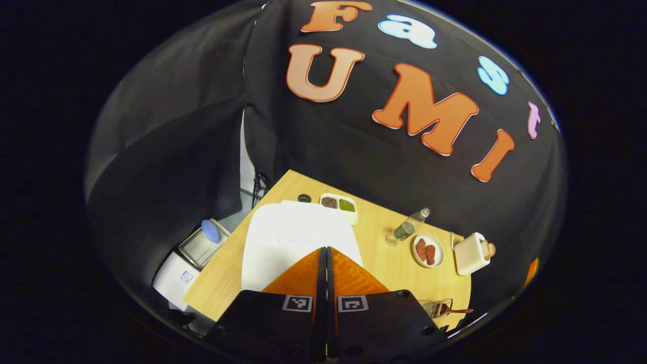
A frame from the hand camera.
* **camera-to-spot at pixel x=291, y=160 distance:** 889 millimeters.
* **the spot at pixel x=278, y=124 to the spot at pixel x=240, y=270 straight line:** 773 millimeters.
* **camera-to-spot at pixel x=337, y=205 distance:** 691 millimeters.
